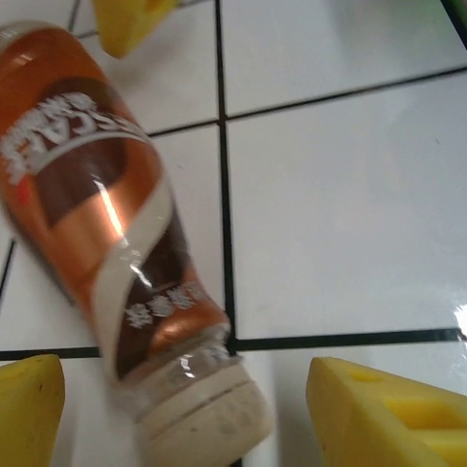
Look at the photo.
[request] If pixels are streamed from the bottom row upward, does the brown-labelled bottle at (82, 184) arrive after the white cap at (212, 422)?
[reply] yes
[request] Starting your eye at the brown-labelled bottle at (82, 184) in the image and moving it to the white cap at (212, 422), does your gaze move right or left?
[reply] right
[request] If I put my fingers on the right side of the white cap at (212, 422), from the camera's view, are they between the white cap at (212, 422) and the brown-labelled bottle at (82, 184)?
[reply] no
